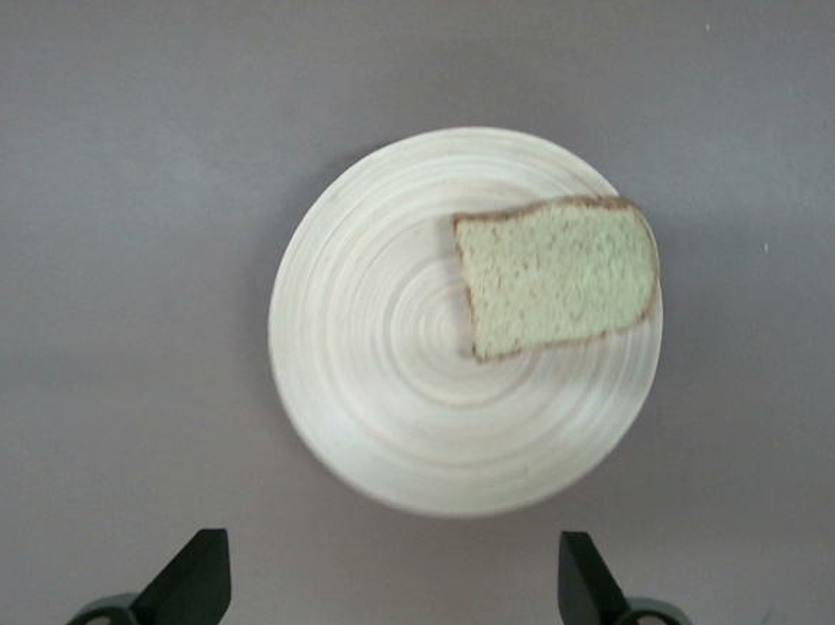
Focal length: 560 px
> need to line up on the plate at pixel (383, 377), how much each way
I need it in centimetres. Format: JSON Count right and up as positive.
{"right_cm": -2.7, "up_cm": 1.6}
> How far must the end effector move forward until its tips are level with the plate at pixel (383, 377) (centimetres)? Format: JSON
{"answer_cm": 29.5}
